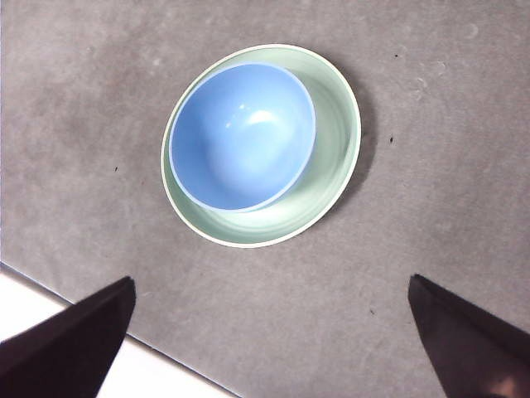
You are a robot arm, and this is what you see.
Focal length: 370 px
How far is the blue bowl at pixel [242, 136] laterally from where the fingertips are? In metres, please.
0.030 metres left
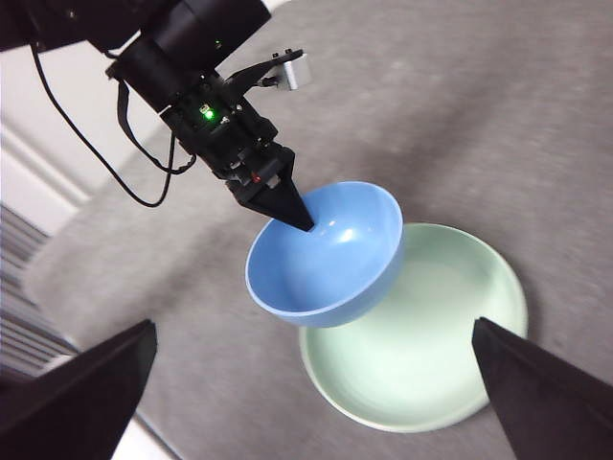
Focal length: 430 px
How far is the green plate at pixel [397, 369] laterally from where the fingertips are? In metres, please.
0.073 metres right
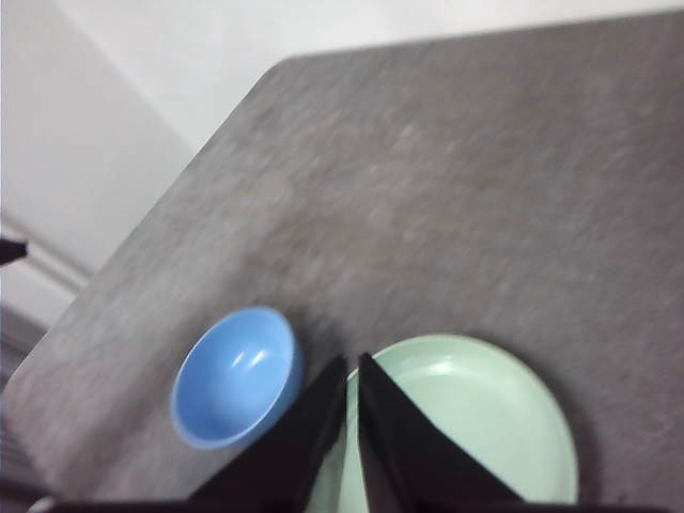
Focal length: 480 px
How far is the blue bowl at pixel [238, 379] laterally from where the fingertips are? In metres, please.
0.116 metres left
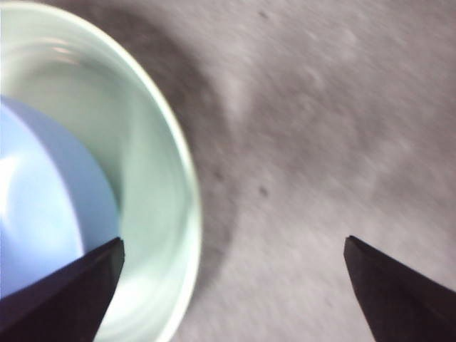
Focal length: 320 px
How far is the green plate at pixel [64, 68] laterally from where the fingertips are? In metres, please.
0.094 metres left
